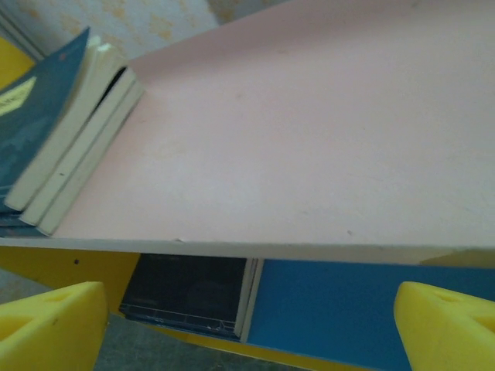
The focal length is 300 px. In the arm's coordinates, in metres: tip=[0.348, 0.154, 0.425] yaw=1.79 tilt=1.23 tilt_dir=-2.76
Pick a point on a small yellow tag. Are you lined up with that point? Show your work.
Small yellow tag: at (12, 98)
Spot straight below the gripper: (253, 298)
Error right in the picture ≈ -0.199 m
Error up in the picture ≈ 0.182 m
Picture right, in the arm's axes = (cos(yaw), sin(yaw)) = (cos(1.79), sin(1.79)) = (-0.217, 0.976)
Picture up, in the arm's axes = (-sin(yaw), cos(yaw)) = (-0.976, -0.217)
Move = error right * picture right + error up * picture up = -0.199 * (-0.217, 0.976) + 0.182 * (-0.976, -0.217) = (-0.134, -0.234) m
Target = tip + move = (0.348, 0.154) + (-0.134, -0.234) = (0.214, -0.080) m
Distance to move = sqrt((-0.134)^2 + (-0.234)^2) = 0.270 m
Lined up (within 0.02 m)? 0.270 >= 0.02, so no
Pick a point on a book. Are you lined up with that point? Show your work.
Book: at (203, 295)
Spot straight below the gripper: (253, 298)
Error right in the picture ≈ -0.162 m
Error up in the picture ≈ 0.109 m
Picture right, in the arm's axes = (cos(yaw), sin(yaw)) = (cos(1.79), sin(1.79)) = (-0.217, 0.976)
Picture up, in the arm's axes = (-sin(yaw), cos(yaw)) = (-0.976, -0.217)
Move = error right * picture right + error up * picture up = -0.162 * (-0.217, 0.976) + 0.109 * (-0.976, -0.217) = (-0.071, -0.182) m
Target = tip + move = (0.348, 0.154) + (-0.071, -0.182) = (0.277, -0.028) m
Distance to move = sqrt((-0.071)^2 + (-0.182)^2) = 0.195 m
Lined up (within 0.02 m)? 0.195 >= 0.02, so no
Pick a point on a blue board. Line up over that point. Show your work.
Blue board: at (329, 311)
Spot straight below the gripper: (253, 298)
Error right in the picture ≈ -0.023 m (as if seen from straight overhead; perspective puts the point's pixel right of the landing spot)
Error up in the picture ≈ 0.083 m (as if seen from straight overhead; perspective puts the point's pixel below the landing spot)
Picture right, in the arm's axes = (cos(yaw), sin(yaw)) = (cos(1.79), sin(1.79)) = (-0.217, 0.976)
Picture up, in the arm's axes = (-sin(yaw), cos(yaw)) = (-0.976, -0.217)
Move = error right * picture right + error up * picture up = -0.023 * (-0.217, 0.976) + 0.083 * (-0.976, -0.217) = (-0.076, -0.040) m
Target = tip + move = (0.348, 0.154) + (-0.076, -0.040) = (0.272, 0.114) m
Distance to move = sqrt((-0.076)^2 + (-0.040)^2) = 0.086 m
Lined up before the move (within 0.02 m)? 0.086 >= 0.02, so no
